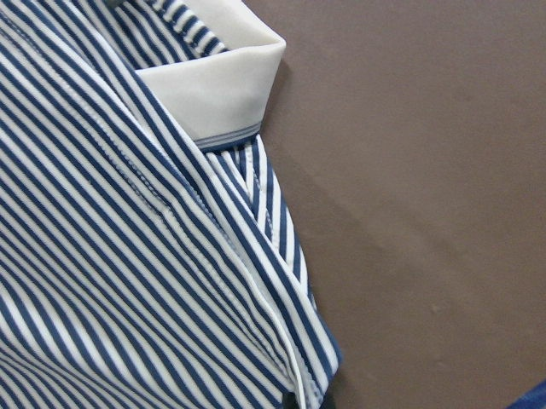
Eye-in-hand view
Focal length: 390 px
Find the depth of the spot at pixel (26,58).
Roughly 16.7 cm
How far into the scene is the spot at pixel (381,181), counting from the camera?
Roughly 18.0 cm
Can you measure the spot at pixel (21,105) to the spot at pixel (453,62)?
Roughly 19.0 cm
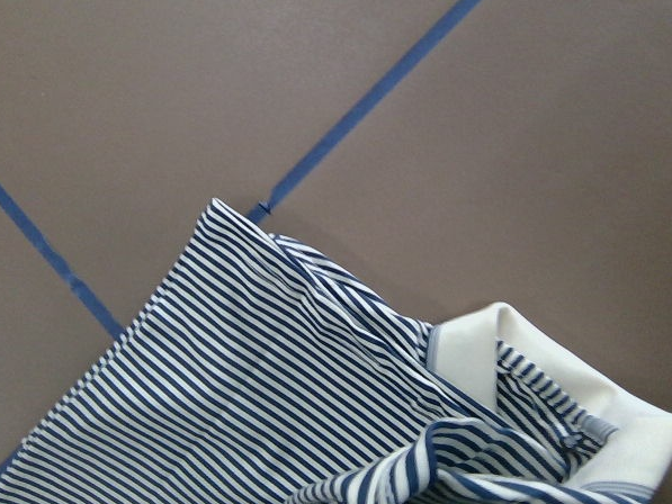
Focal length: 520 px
Find the depth of the spot at pixel (459,61).
Roughly 32.1 cm
How far into the scene is the spot at pixel (482,81), counting from the camera?
Roughly 31.8 cm
Can you measure the spot at pixel (627,460) to the spot at pixel (616,378)?
Roughly 4.9 cm
